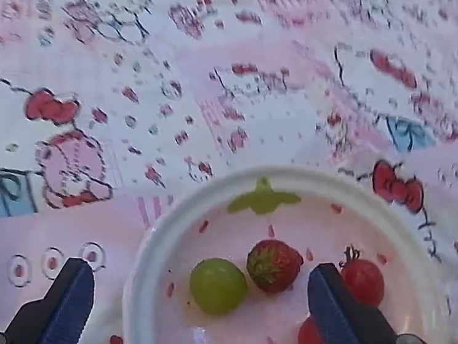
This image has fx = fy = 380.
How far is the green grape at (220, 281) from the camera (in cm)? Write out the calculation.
Real size ≈ 3.1 cm
Edges: (197, 305), (236, 266)
Size in the image = sqrt((236 - 197)^2 + (305 - 266)^2) = 55 px
Depth = focal length * real size / size in the image = 380 * 3.1 / 55 = 21.4 cm
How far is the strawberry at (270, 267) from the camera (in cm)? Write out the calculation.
Real size ≈ 3.0 cm
Edges: (259, 289), (285, 243)
Size in the image = sqrt((285 - 259)^2 + (289 - 243)^2) = 53 px
Depth = focal length * real size / size in the image = 380 * 3.0 / 53 = 21.5 cm
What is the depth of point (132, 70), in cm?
30.5
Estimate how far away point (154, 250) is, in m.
0.204
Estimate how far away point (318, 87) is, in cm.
31.4
